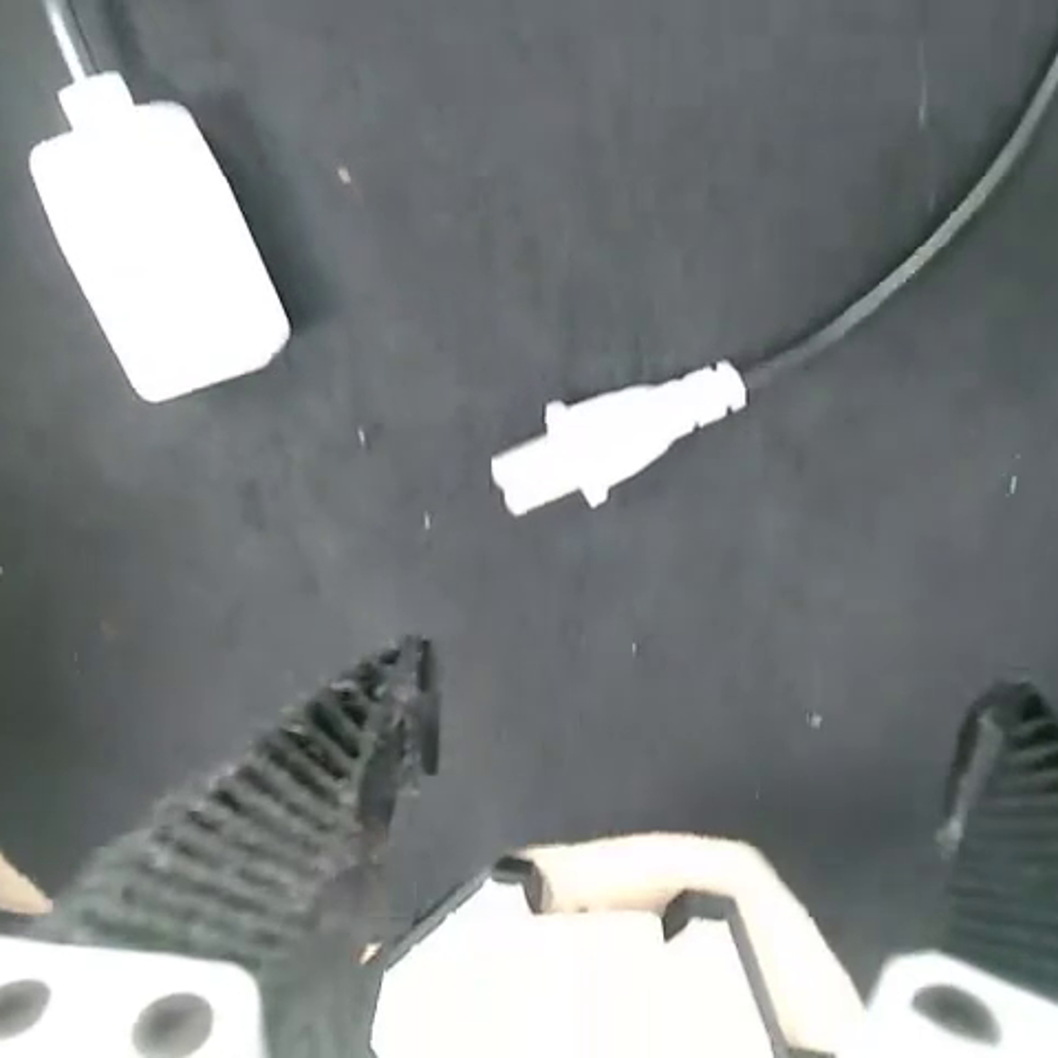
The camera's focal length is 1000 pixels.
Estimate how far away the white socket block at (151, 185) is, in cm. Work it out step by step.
Actual size ≈ 3.3 cm
Endpoints: (53, 235), (212, 155)
Size in pixels = √((212 − 53)² + (235 − 155)²) = 178 px
Distance from the camera = focal length × actual size ÷ size in pixels = 1000 × 3.3 ÷ 178 = 18.5 cm
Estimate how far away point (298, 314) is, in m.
0.207
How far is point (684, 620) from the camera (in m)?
0.233
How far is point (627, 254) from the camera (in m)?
0.199
